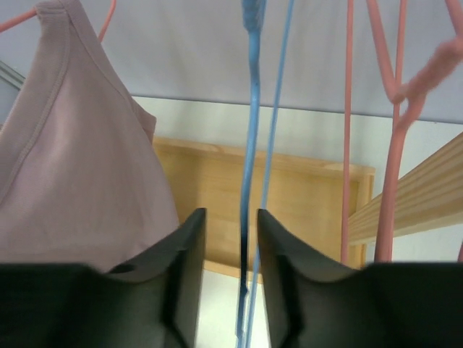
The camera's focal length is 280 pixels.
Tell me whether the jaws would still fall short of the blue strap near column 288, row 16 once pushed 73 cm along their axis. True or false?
false
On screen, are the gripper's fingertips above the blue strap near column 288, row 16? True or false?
false
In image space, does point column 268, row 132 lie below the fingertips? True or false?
false
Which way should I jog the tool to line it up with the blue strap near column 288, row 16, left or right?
right
